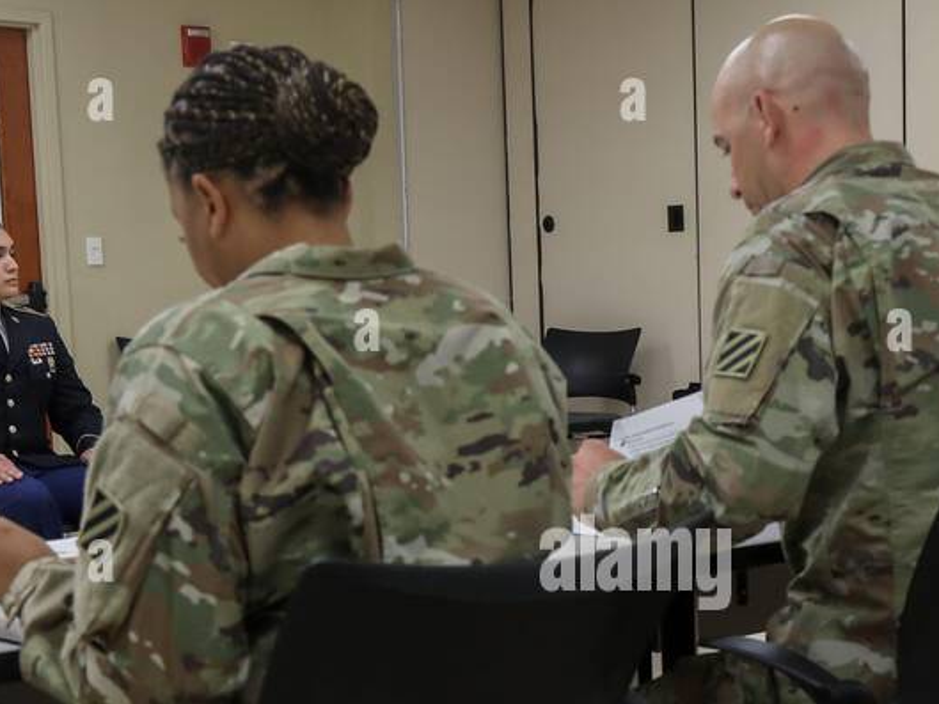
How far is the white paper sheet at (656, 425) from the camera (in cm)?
252.1
